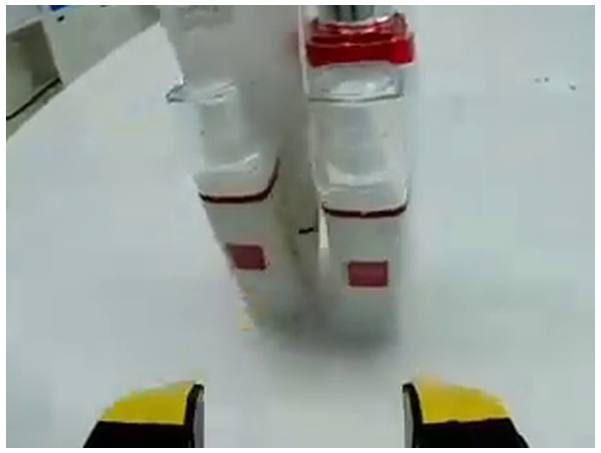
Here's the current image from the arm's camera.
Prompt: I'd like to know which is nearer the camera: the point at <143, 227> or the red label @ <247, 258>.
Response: red label @ <247, 258>

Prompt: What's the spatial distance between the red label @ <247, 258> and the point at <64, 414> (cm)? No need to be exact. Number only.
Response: 13

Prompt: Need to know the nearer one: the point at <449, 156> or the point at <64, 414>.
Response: point at <64, 414>

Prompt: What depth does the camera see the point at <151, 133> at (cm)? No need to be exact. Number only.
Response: 37

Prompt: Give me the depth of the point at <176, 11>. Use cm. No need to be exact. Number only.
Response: 13

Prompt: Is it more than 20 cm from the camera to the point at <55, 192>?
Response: Yes

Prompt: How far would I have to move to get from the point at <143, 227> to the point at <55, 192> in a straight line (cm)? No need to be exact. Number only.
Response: 13

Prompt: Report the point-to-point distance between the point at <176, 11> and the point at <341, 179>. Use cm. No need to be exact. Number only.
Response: 9

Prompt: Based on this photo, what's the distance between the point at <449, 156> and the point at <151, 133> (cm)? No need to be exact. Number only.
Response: 28

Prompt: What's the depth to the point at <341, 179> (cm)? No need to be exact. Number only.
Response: 13

